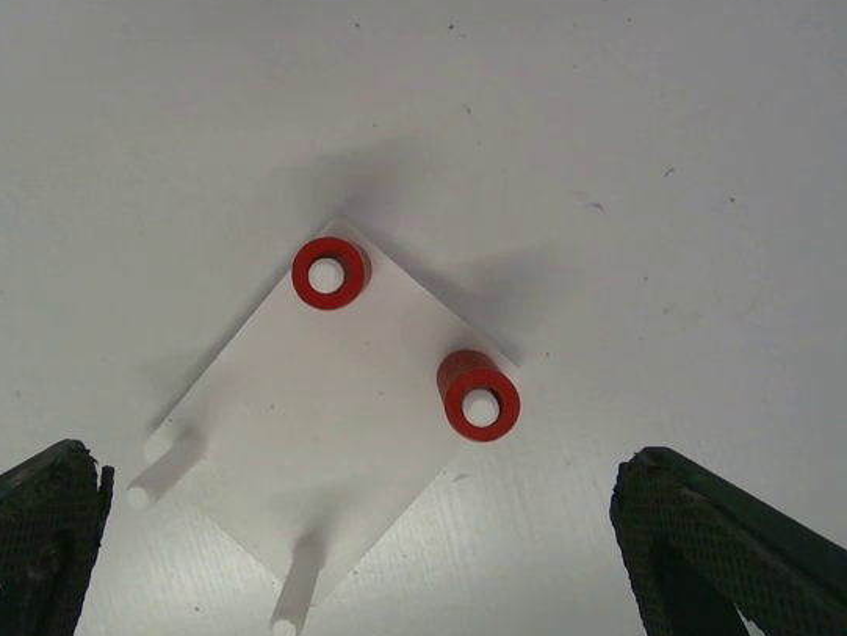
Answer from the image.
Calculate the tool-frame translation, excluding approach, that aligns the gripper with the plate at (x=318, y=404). 1.6 cm to the left / 12.4 cm down
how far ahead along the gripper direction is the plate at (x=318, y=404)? 17.2 cm
